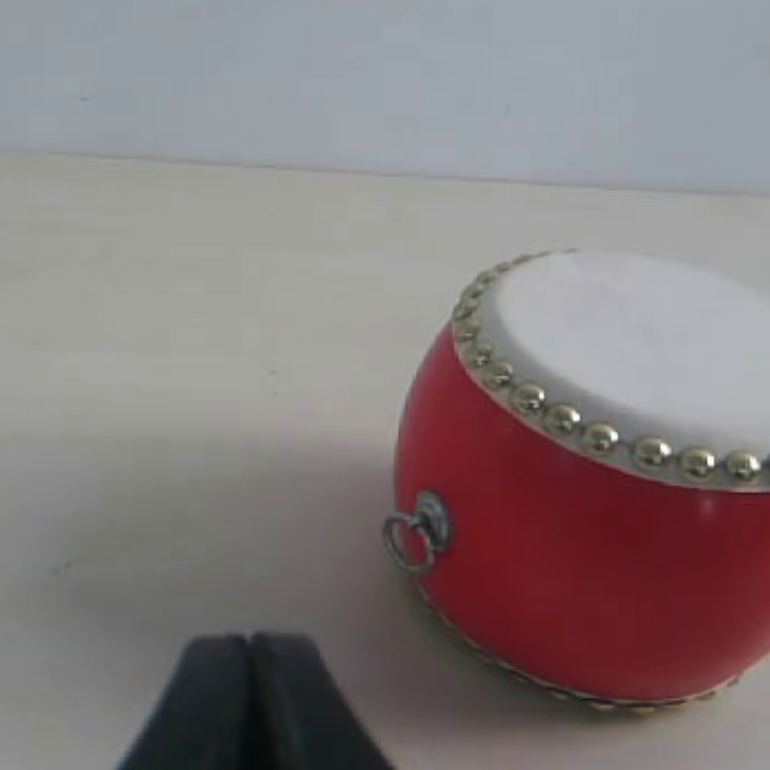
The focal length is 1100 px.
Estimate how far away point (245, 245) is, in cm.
58.6
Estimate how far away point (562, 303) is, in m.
0.335
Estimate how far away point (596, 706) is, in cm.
34.2
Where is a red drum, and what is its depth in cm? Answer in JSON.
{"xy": [632, 448], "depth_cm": 28.7}
